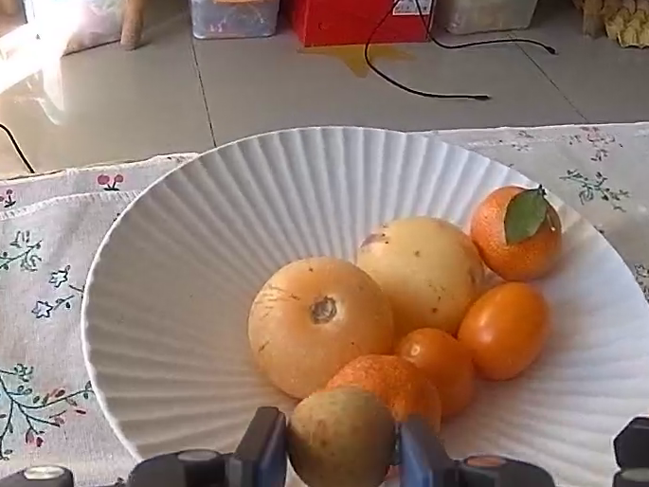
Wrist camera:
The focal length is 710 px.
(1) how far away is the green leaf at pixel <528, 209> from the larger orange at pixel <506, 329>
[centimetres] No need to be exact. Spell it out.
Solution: five centimetres
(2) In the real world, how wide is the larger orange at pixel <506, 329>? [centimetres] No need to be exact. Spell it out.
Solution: three centimetres
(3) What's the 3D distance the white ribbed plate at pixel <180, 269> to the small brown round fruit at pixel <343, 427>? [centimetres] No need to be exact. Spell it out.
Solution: fourteen centimetres
